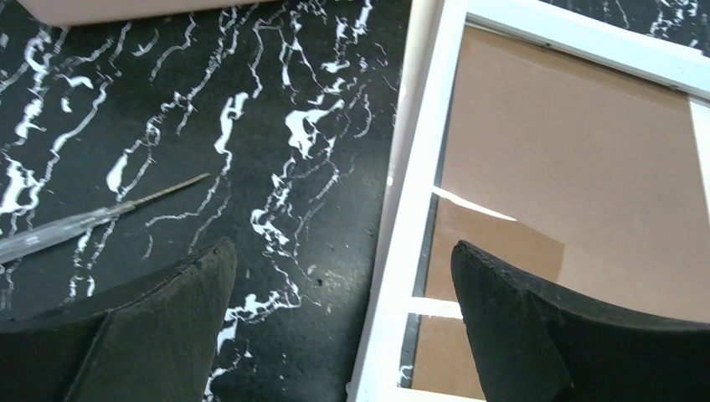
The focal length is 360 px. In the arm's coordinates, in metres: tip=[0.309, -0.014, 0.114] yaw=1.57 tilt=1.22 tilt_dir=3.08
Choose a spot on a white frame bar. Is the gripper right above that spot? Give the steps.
White frame bar: at (671, 64)
Going straight down, the gripper lands at: (320, 279)
Gap right in the image ≈ 0.316 m
Gap up in the image ≈ 0.197 m
Image right, in the arm's axes = (cos(yaw), sin(yaw)) = (cos(1.57), sin(1.57)) = (0.001, 1.000)
Image up, in the arm's axes = (-sin(yaw), cos(yaw)) = (-1.000, 0.001)
Move = gap right × image right + gap up × image up = 0.316 × (0.001, 1.000) + 0.197 × (-1.000, 0.001) = (-0.197, 0.316) m
Target = tip + move = (0.309, -0.014) + (-0.197, 0.316) = (0.112, 0.302) m
Length of the move = √((-0.197)² + 0.316²) = 0.372 m
Lined up (within 0.02 m)? 0.372 ≥ 0.02, so no
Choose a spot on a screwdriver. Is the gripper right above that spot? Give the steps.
Screwdriver: at (60, 230)
Going straight down, the gripper lands at: (320, 279)
Gap right in the image ≈ -0.161 m
Gap up in the image ≈ 0.024 m
Image right, in the arm's axes = (cos(yaw), sin(yaw)) = (cos(1.57), sin(1.57)) = (0.001, 1.000)
Image up, in the arm's axes = (-sin(yaw), cos(yaw)) = (-1.000, 0.001)
Move = gap right × image right + gap up × image up = -0.161 × (0.001, 1.000) + 0.024 × (-1.000, 0.001) = (-0.024, -0.161) m
Target = tip + move = (0.309, -0.014) + (-0.024, -0.161) = (0.285, -0.175) m
Length of the move = √((-0.024)² + (-0.161)²) = 0.163 m
Lined up (within 0.02 m)? 0.163 ≥ 0.02, so no
